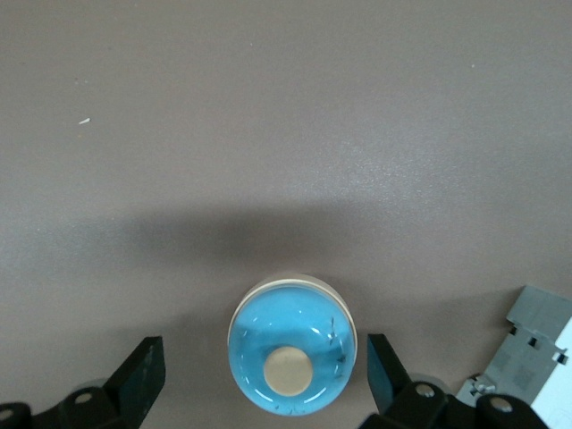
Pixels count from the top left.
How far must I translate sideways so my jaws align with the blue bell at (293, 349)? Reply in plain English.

The off-center distance of the blue bell at (293, 349) from the gripper centerline is 1.3 centimetres to the right.

